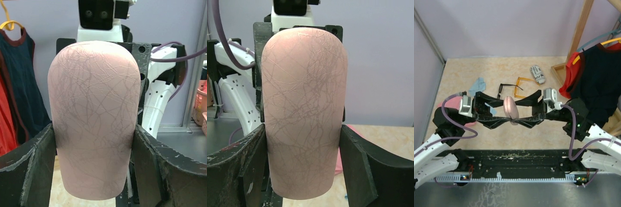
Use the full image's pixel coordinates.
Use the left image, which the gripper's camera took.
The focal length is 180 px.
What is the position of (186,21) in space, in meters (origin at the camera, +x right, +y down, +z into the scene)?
(0.308, -0.305, 0.697)

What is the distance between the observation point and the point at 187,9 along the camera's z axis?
67.9 centimetres

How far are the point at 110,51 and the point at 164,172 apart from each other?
68mm

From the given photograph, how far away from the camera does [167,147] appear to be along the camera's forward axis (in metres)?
0.099

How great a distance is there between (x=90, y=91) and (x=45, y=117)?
74.3cm

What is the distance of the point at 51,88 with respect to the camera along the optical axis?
114mm

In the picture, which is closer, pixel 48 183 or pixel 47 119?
pixel 48 183

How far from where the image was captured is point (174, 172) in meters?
0.068

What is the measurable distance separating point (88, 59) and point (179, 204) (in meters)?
0.079

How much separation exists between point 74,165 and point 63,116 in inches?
1.62

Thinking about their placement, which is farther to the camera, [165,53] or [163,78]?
[163,78]

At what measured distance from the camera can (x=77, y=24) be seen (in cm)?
70.6

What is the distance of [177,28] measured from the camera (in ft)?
2.323

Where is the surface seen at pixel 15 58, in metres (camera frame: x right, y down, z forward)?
(-0.258, -0.134, 0.527)

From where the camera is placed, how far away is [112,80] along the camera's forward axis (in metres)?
0.106

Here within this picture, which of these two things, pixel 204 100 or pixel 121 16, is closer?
pixel 121 16

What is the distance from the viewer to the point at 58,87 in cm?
10.9

